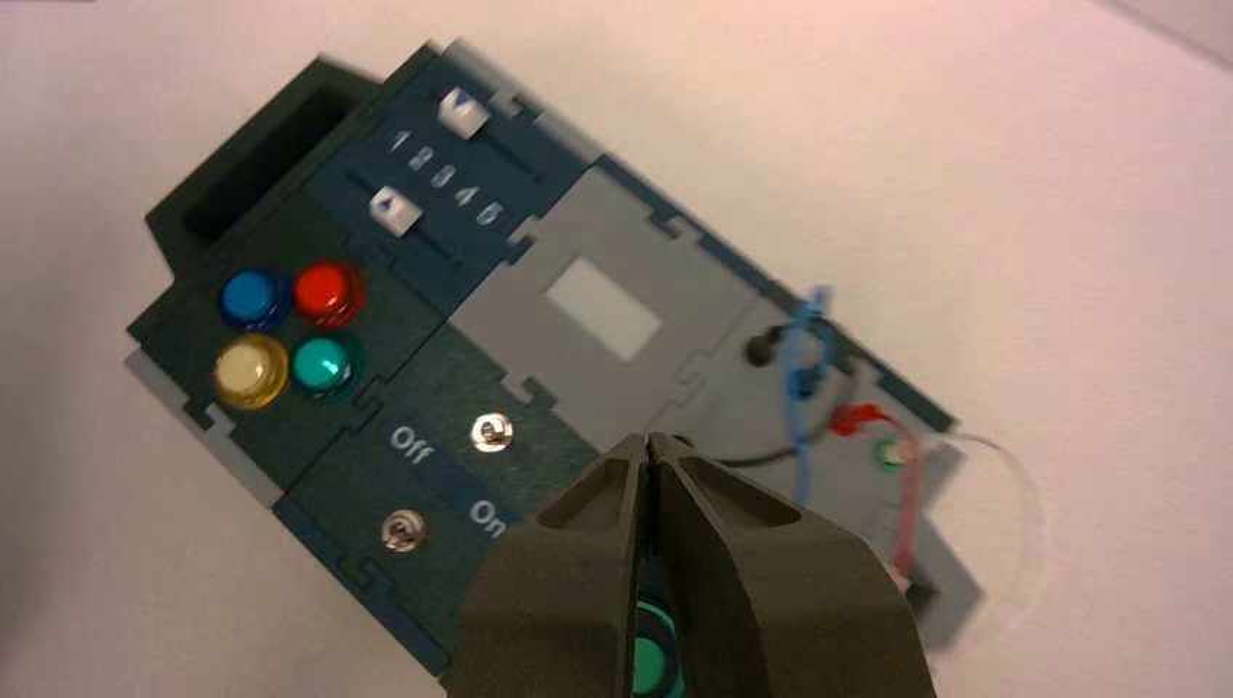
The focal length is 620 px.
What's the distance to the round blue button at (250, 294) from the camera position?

~27.1 cm

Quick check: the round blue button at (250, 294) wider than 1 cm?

Yep

